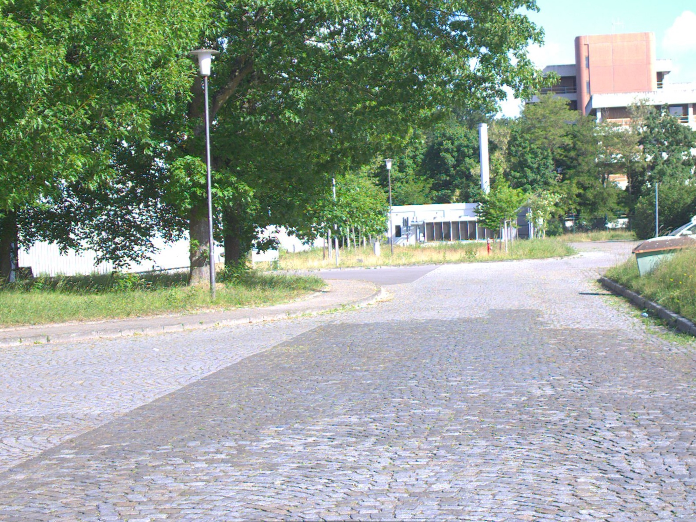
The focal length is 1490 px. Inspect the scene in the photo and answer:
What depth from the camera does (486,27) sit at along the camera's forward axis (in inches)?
1383

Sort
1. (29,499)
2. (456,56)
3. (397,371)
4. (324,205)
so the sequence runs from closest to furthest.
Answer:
(29,499) < (397,371) < (456,56) < (324,205)

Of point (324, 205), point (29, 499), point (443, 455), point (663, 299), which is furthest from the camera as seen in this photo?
point (324, 205)

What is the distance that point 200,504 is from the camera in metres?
8.30

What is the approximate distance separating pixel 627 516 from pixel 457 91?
3078cm

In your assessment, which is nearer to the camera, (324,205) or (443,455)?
(443,455)

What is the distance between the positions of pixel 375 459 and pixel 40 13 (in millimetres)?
14848

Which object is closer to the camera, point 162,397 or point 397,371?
point 162,397

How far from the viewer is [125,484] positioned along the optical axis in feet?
29.7

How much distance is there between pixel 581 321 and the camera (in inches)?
962

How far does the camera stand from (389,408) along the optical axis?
12814mm

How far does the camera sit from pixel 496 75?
36939 mm

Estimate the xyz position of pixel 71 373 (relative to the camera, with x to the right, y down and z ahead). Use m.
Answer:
(-3.24, 1.31, 17.43)

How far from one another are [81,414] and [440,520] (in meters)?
6.07

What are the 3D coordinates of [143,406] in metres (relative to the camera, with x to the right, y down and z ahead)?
(-1.85, 1.31, 13.48)

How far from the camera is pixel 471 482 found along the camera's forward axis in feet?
29.1

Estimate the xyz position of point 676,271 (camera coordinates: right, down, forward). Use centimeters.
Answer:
(710, 22, 3230)

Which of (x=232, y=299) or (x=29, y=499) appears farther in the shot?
(x=232, y=299)

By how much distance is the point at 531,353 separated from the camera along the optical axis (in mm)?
18036

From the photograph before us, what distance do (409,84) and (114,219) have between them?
828 cm

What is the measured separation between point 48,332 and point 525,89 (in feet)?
48.6

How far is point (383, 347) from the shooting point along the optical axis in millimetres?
19268

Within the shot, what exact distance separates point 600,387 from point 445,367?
2.57m
